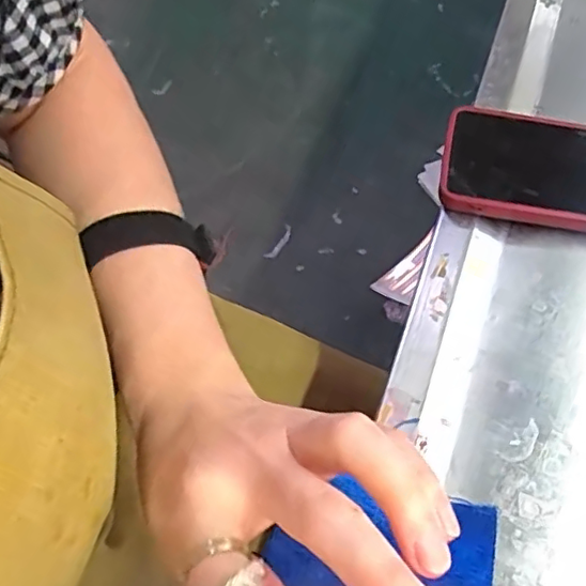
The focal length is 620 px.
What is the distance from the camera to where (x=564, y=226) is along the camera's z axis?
373 mm

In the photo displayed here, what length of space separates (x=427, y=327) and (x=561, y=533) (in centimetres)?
13.4

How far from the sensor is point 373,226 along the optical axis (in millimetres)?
1283

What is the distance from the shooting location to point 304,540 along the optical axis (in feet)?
0.59

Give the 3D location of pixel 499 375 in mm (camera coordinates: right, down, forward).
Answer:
(121, 48, 335)

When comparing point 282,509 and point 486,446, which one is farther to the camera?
point 486,446

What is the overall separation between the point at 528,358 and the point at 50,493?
0.826ft

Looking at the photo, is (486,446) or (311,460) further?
(486,446)

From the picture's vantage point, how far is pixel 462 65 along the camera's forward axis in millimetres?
1422

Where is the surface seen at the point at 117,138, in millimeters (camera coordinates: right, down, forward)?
(-88, -81, 364)

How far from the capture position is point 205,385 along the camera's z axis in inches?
11.20

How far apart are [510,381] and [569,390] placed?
34 mm

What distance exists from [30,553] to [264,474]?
7.2 centimetres

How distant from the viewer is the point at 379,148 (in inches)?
54.60

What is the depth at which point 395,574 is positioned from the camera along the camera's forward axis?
0.16 meters

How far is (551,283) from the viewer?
0.37 metres

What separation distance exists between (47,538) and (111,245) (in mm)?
153

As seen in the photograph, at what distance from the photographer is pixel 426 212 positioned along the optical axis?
127.6 cm

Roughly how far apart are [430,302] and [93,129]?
20.5 cm

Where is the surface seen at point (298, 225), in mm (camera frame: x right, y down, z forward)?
(31, -135, 1308)
